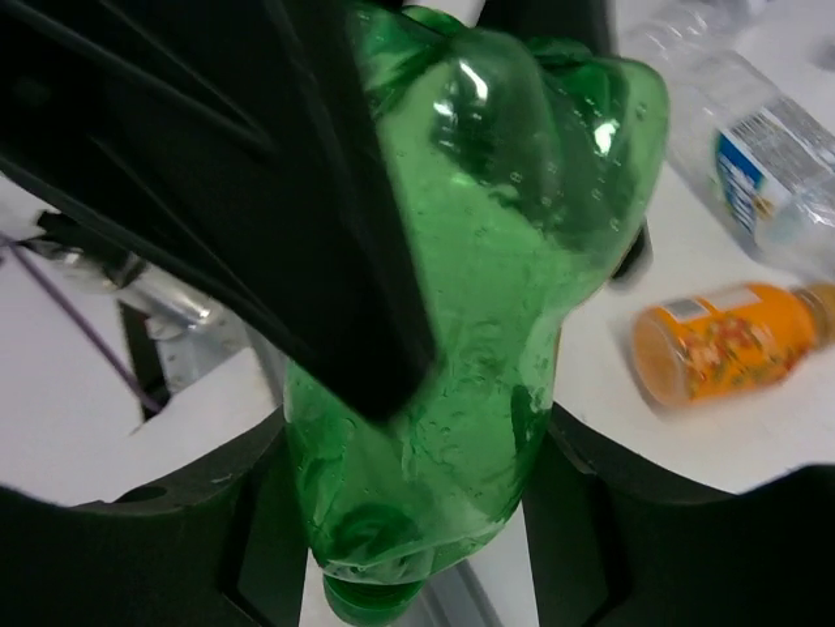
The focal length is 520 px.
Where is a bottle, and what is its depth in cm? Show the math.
Pixel: (732, 340)
Endpoints: (726, 289), (749, 390)
Span in pixels = √((749 - 726)² + (390 - 289)²) = 104 px
Real span ≈ 5.8 cm
Depth = focal length · real span / span in pixels = 520 · 5.8 / 104 = 29.0 cm
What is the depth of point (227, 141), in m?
0.061
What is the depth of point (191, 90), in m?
0.061
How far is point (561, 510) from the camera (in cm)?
9.3
